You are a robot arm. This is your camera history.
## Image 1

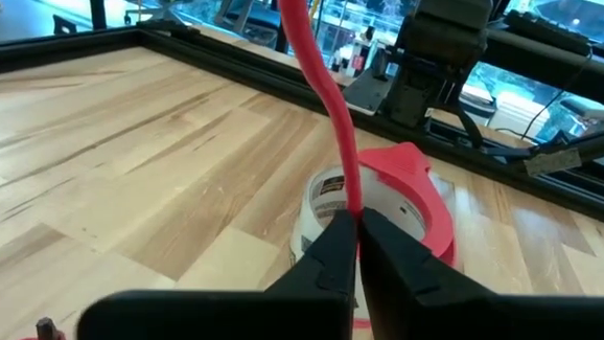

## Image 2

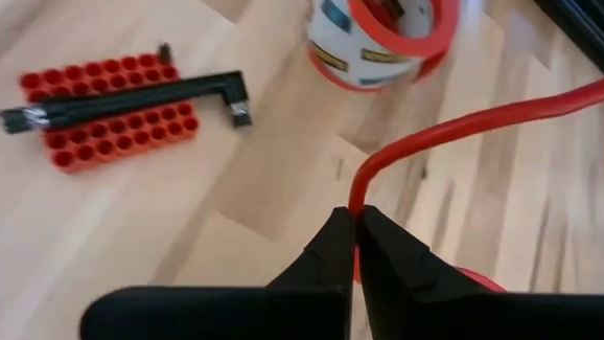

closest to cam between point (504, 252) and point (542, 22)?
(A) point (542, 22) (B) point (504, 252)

B

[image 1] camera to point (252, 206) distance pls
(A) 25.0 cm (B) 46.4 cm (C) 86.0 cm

A

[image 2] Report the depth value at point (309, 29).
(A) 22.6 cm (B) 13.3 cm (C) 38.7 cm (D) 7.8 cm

A

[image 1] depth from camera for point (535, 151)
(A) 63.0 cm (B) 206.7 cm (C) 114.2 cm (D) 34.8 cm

D

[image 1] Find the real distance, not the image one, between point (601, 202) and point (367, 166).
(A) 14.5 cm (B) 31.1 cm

B

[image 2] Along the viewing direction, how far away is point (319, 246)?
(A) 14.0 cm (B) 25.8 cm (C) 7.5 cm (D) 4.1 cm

C

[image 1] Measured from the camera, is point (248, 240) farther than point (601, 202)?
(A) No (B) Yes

A

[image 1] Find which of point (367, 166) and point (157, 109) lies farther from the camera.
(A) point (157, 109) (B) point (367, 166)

A

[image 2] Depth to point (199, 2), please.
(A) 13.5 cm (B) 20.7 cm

B

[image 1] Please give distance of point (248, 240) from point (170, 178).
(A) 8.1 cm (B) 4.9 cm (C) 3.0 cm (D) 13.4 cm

A

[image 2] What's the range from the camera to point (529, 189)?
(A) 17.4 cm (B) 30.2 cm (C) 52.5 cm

B

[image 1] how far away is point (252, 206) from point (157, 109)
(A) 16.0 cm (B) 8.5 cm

A

